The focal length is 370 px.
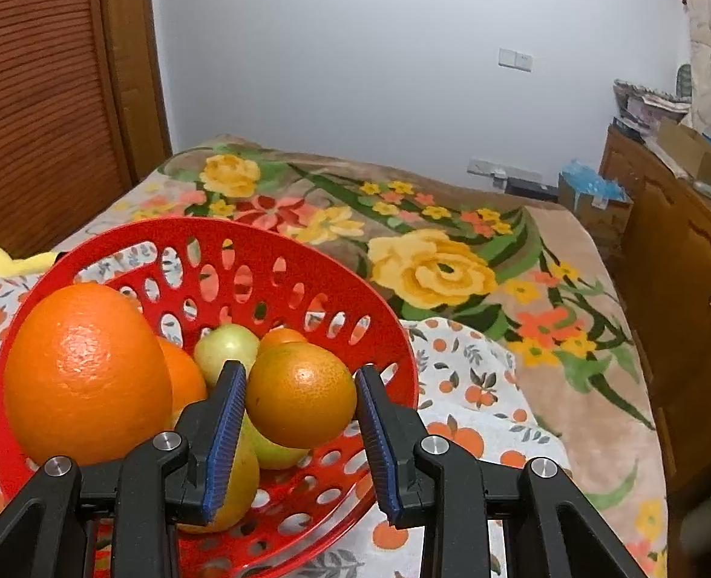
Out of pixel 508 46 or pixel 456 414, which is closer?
pixel 456 414

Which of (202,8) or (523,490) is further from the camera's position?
(202,8)

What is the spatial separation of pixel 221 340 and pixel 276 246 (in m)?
0.076

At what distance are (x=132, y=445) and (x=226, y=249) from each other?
0.183 metres

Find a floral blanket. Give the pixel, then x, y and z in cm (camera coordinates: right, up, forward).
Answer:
(437,262), at (19.3, 6.0, 86.5)

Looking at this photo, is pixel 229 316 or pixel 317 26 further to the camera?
pixel 317 26

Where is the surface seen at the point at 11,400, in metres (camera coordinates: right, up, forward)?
(-0.128, -0.045, 0.091)

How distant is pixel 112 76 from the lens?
879 mm

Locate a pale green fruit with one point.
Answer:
(228,350)

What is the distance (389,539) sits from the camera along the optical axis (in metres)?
0.182

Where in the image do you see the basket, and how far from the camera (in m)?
[394, 353], 0.183 m

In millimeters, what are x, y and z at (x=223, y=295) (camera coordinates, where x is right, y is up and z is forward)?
(-98, -5, 267)

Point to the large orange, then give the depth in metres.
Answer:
[89, 374], 0.101 metres

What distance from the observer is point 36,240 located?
758 millimetres

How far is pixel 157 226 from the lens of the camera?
0.244 meters

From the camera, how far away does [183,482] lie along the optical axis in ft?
0.217

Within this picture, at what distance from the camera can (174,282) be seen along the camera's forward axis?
26.7 centimetres

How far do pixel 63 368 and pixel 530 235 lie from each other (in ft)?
3.591

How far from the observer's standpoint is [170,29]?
1585mm

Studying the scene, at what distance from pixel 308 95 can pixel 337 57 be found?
0.277m

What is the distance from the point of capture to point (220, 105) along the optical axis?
6.243 feet
